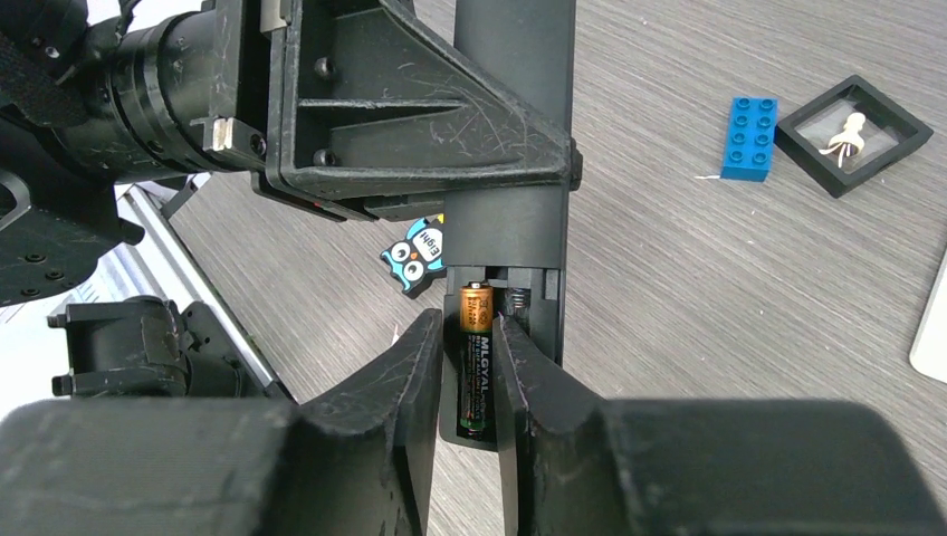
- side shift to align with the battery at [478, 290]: right: 0.004 metres
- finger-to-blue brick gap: 0.316 metres
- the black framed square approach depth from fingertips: 0.219 metres
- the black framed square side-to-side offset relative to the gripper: right: 0.308 metres
